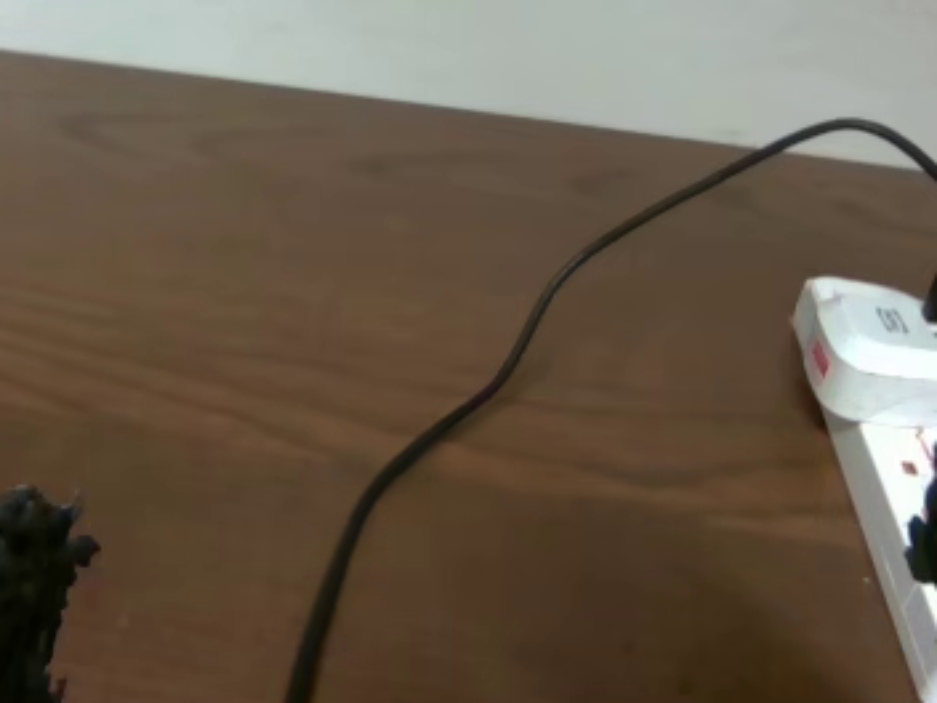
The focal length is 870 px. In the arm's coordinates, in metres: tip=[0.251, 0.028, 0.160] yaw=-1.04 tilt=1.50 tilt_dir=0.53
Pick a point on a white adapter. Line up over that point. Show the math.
White adapter: at (909, 374)
Going straight down, the gripper lands: below the picture
Error right in the picture ≈ 0.172 m
Error up in the picture ≈ 0.188 m
Picture right, in the arm's axes = (cos(yaw), sin(yaw)) = (cos(-1.04), sin(-1.04)) = (0.506, -0.862)
Picture up, in the arm's axes = (-sin(yaw), cos(yaw)) = (0.862, 0.506)
Move = error right × picture right + error up × picture up = 0.172 × (0.506, -0.862) + 0.188 × (0.862, 0.506) = (0.249, -0.053) m
Target = tip + move = (0.251, 0.028) + (0.249, -0.053) = (0.500, -0.025) m
Length of the move = √(0.249² + (-0.053)²) = 0.255 m
Already lined up (within 0.02 m)? 0.255 ≥ 0.02, so no
